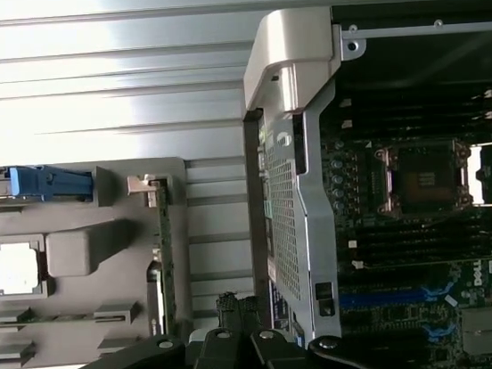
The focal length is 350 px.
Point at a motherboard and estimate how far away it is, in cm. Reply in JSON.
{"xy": [414, 156], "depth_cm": 35.0}
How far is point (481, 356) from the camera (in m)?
0.358
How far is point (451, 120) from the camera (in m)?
0.349
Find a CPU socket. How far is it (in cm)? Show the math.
Pixel: (424, 173)
Edges: (384, 181), (467, 176)
Span in the image = √((467 - 384)² + (181 - 176)²) = 83 px
Real span ≈ 8.4 cm
Distance = focal length · real span / span in the image = 350 · 8.4 / 83 = 35.4 cm
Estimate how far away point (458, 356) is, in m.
0.358
